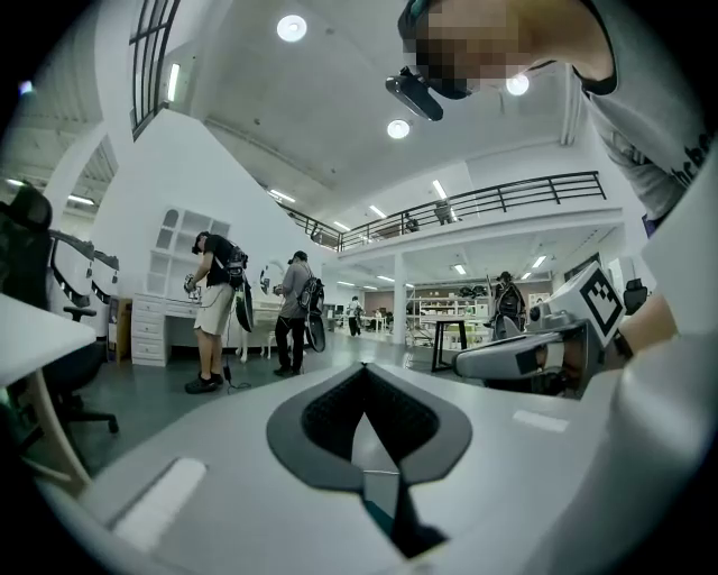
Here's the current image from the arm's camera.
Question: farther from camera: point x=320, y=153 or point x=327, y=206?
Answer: point x=327, y=206

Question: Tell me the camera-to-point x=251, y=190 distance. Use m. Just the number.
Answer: 2.29

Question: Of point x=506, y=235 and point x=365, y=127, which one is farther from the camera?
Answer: point x=365, y=127

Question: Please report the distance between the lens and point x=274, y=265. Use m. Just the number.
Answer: 2.61

